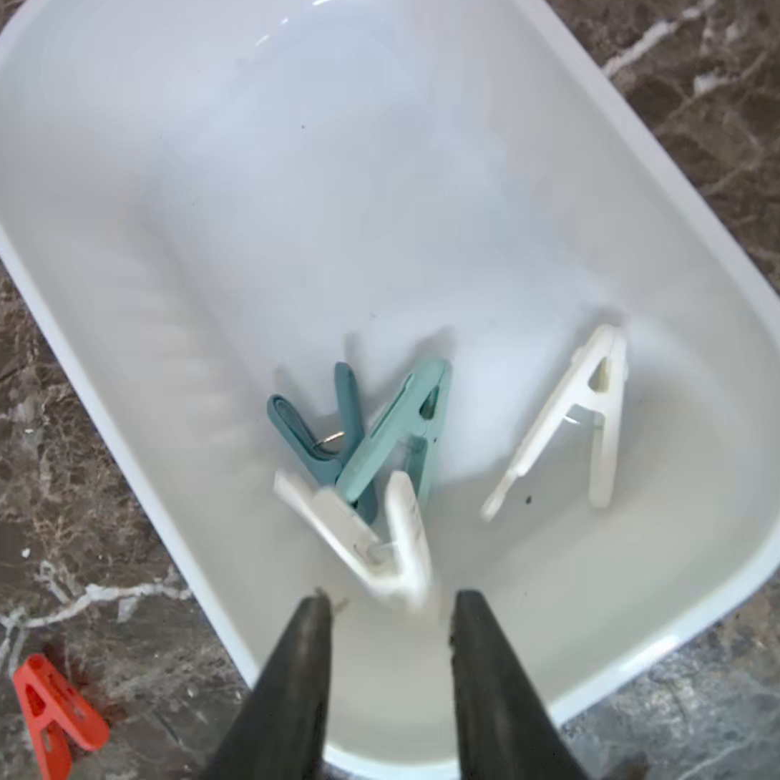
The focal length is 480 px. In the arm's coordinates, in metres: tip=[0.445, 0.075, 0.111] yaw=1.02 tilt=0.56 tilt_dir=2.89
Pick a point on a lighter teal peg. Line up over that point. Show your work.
Lighter teal peg: pixel (401, 433)
Spot straight below the gripper: (435, 504)
Offset right in the image ≈ -0.013 m
Offset up in the image ≈ 0.026 m
Image right, in the arm's axes = (cos(yaw), sin(yaw)) = (cos(1.02), sin(1.02)) = (0.523, 0.852)
Image up, in the arm's axes = (-sin(yaw), cos(yaw)) = (-0.852, 0.523)
Move = offset right × image right + offset up × image up = -0.013 × (0.523, 0.852) + 0.026 × (-0.852, 0.523) = (-0.029, 0.003) m
New position = tip + move = (0.445, 0.075) + (-0.029, 0.003) = (0.416, 0.078) m
Length of the move = √((-0.029)² + 0.003²) = 0.029 m
Already lined up (within 0.02 m)? 0.029 ≥ 0.02, so no
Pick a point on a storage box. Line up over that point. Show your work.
Storage box: pixel (16, 235)
Spot straight below the gripper: (435, 504)
Offset right in the image ≈ -0.126 m
Offset up in the image ≈ 0.086 m
Image right, in the arm's axes = (cos(yaw), sin(yaw)) = (cos(1.02), sin(1.02)) = (0.523, 0.852)
Image up, in the arm's axes = (-sin(yaw), cos(yaw)) = (-0.852, 0.523)
Move = offset right × image right + offset up × image up = -0.126 × (0.523, 0.852) + 0.086 × (-0.852, 0.523) = (-0.139, -0.062) m
New position = tip + move = (0.445, 0.075) + (-0.139, -0.062) = (0.306, 0.013) m
Length of the move = √((-0.139)² + (-0.062)²) = 0.152 m
Already lined up (within 0.02 m)? 0.152 ≥ 0.02, so no
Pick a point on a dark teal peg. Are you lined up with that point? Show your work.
Dark teal peg: pixel (307, 433)
Spot straight below the gripper: (435, 504)
Offset right in the image ≈ -0.049 m
Offset up in the image ≈ 0.025 m
Image right, in the arm's axes = (cos(yaw), sin(yaw)) = (cos(1.02), sin(1.02)) = (0.523, 0.852)
Image up, in the arm's axes = (-sin(yaw), cos(yaw)) = (-0.852, 0.523)
Move = offset right × image right + offset up × image up = -0.049 × (0.523, 0.852) + 0.025 × (-0.852, 0.523) = (-0.047, -0.029) m
New position = tip + move = (0.445, 0.075) + (-0.047, -0.029) = (0.398, 0.046) m
Length of the move = √((-0.047)² + (-0.029)²) = 0.055 m
Lined up (within 0.02 m)? 0.055 ≥ 0.02, so no
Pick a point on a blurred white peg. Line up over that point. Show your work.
Blurred white peg: pixel (369, 543)
Spot straight below the gripper: (435, 504)
Offset right in the image ≈ -0.022 m
Offset up in the image ≈ -0.010 m
Image right, in the arm's axes = (cos(yaw), sin(yaw)) = (cos(1.02), sin(1.02)) = (0.523, 0.852)
Image up, in the arm's axes = (-sin(yaw), cos(yaw)) = (-0.852, 0.523)
Move = offset right × image right + offset up × image up = -0.022 × (0.523, 0.852) + (-0.010) × (-0.852, 0.523) = (-0.003, -0.024) m
New position = tip + move = (0.445, 0.075) + (-0.003, -0.024) = (0.442, 0.051) m
Length of the move = √((-0.003)² + (-0.024)²) = 0.024 m
Already lined up (within 0.02 m)? 0.024 ≥ 0.02, so no
